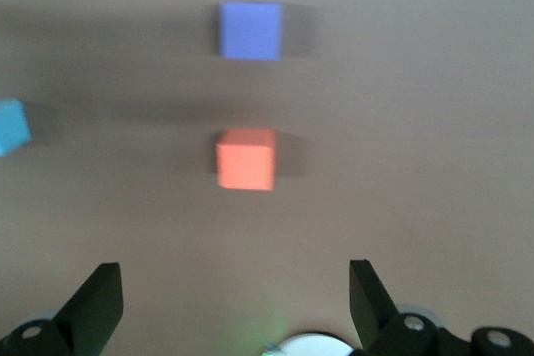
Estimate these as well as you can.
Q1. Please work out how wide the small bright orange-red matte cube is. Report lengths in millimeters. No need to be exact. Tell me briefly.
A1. About 73 millimetres across.

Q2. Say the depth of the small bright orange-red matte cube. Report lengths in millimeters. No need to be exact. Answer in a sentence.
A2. I'd say 482 millimetres.

